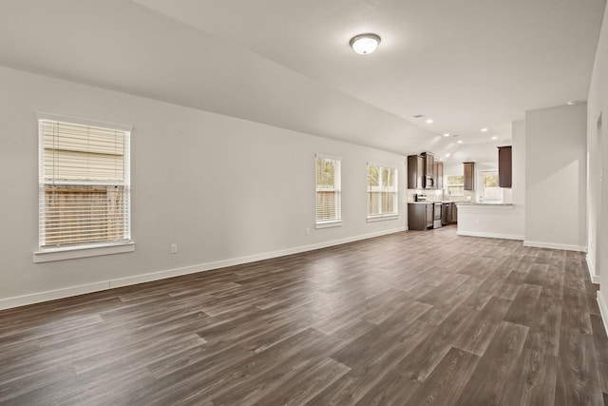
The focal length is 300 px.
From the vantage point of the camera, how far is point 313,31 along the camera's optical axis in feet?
10.9

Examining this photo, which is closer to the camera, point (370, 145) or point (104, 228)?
point (104, 228)

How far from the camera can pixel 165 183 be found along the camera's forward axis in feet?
14.1

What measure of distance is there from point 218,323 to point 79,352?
3.39ft

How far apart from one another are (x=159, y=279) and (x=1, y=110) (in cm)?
254

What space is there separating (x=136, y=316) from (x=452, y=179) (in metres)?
12.9

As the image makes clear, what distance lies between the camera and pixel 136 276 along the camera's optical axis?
159 inches

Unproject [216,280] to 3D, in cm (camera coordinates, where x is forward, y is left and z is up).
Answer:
(420, 121, -106)

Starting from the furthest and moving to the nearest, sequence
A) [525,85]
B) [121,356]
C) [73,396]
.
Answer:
[525,85], [121,356], [73,396]

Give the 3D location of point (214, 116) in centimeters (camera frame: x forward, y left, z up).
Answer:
(484, 143, 137)

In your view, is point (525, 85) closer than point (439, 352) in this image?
No

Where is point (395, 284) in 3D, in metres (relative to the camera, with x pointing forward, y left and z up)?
(3.93, -1.18, -1.05)

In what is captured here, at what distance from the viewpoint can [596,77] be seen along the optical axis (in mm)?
4066

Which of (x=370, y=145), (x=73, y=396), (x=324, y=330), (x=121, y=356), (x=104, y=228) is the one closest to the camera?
(x=73, y=396)

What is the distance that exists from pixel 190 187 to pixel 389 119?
4776 mm

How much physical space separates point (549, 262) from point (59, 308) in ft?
22.7

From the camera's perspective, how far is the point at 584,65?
4.26 metres

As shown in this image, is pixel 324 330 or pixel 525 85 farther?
pixel 525 85

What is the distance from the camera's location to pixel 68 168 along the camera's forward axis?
357 centimetres

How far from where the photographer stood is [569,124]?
618 centimetres

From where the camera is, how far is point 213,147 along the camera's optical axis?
4836 millimetres

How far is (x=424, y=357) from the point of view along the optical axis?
2150mm

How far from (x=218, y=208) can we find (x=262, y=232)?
0.99 metres
